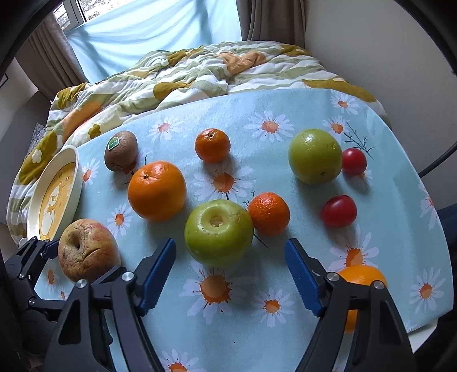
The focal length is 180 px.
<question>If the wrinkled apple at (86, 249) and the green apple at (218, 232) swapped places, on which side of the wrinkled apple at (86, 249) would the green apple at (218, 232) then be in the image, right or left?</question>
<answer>left</answer>
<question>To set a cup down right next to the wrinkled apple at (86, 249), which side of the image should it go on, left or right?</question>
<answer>left</answer>
